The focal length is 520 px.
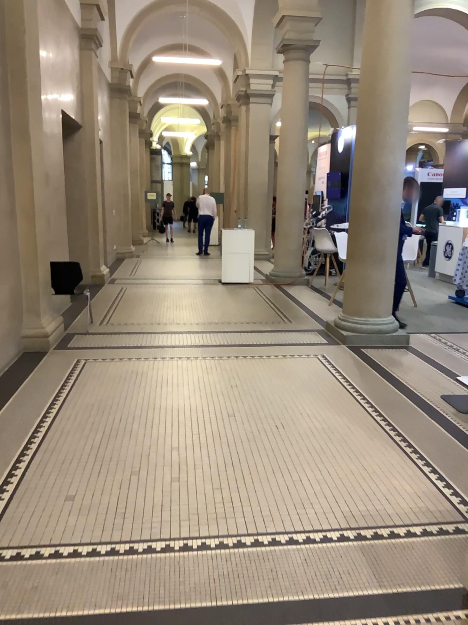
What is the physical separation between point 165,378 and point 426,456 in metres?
2.19

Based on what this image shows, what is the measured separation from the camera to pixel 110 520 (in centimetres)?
248

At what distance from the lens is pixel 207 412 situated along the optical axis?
373 centimetres

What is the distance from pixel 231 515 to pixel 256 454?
63 cm

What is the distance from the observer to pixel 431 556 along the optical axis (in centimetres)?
227

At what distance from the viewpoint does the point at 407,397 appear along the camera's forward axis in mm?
4074

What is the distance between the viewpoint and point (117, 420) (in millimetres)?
3584

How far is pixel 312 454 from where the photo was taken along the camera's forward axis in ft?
10.3

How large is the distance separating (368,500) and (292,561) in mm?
640

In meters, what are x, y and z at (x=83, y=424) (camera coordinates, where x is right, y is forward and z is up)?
(-1.00, 3.49, -0.80)

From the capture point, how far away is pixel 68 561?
2201 millimetres

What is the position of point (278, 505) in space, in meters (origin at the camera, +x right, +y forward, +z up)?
(0.23, 2.63, -1.00)

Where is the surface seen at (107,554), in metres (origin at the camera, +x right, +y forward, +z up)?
(-0.54, 2.25, -1.07)

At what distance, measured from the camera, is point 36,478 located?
9.29 ft

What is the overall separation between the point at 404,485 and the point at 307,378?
1.73m

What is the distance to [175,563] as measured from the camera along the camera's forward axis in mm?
2203
